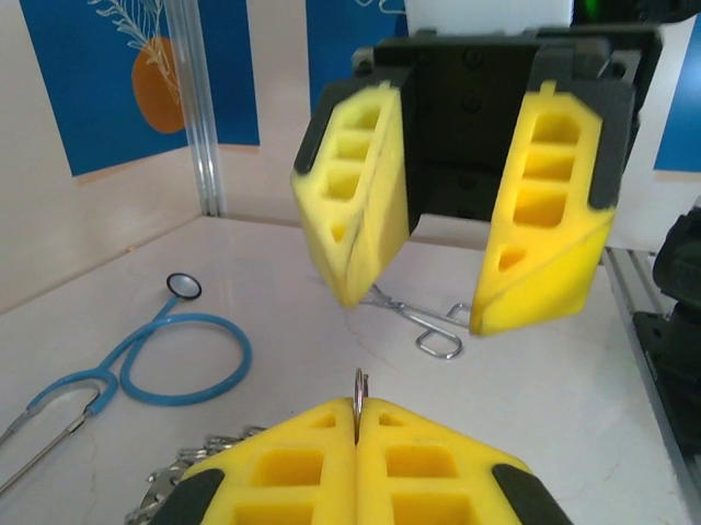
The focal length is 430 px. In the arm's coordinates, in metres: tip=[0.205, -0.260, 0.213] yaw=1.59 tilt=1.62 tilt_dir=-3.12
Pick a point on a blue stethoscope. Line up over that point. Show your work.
Blue stethoscope: pixel (175, 398)
Spot straight below the gripper: below the image
Error right in the image: about -0.165 m
Error up in the image: about 0.228 m
Image right, in the arm's axes = (cos(yaw), sin(yaw)) = (cos(1.59), sin(1.59)) = (-0.019, 1.000)
Image up, in the arm's axes = (-sin(yaw), cos(yaw)) = (-1.000, -0.019)
Move = error right * image right + error up * image up = -0.165 * (-0.019, 1.000) + 0.228 * (-1.000, -0.019) = (-0.225, -0.169) m
Target = tip + move = (0.205, -0.260) + (-0.225, -0.169) = (-0.020, -0.429) m
Distance to move = sqrt((-0.225)^2 + (-0.169)^2) = 0.281 m
Already lined up (within 0.02 m)? 0.281 >= 0.02, so no
